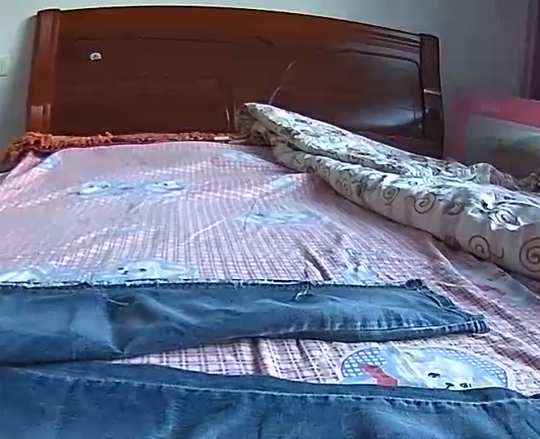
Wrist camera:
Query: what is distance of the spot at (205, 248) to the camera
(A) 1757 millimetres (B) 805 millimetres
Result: (B) 805 millimetres
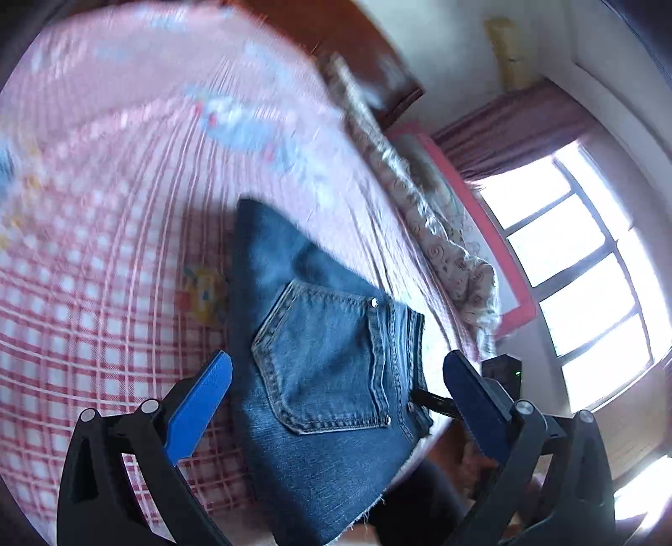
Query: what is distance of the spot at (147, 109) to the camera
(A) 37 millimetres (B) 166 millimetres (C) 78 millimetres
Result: (B) 166 millimetres
